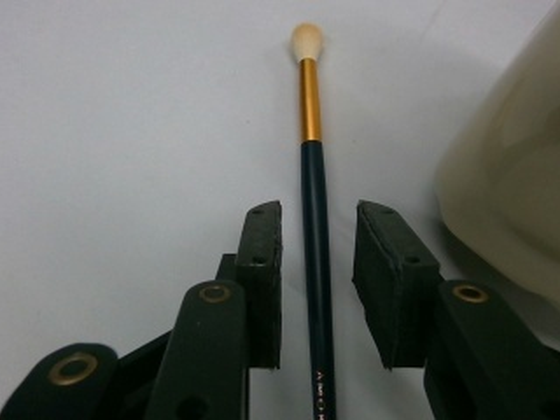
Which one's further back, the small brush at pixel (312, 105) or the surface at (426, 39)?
The surface at (426, 39)
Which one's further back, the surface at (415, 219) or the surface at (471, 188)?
The surface at (415, 219)
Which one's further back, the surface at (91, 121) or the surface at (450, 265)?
The surface at (91, 121)
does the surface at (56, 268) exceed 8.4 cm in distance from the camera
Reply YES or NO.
YES
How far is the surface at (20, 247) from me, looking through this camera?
12.2 cm
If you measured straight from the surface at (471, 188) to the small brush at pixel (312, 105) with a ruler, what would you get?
5.7 cm
